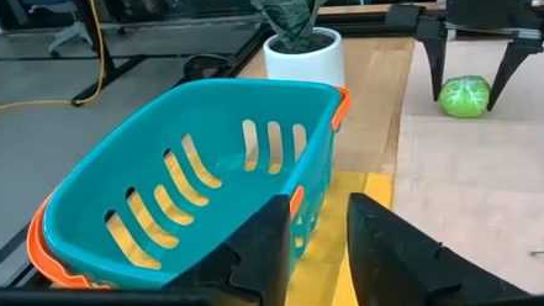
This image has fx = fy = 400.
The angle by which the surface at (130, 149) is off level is 89 deg.
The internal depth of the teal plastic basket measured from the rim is 9.6 cm.
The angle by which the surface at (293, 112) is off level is 85 deg.
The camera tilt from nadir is 56 deg.
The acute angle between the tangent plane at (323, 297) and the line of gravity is 87 deg.
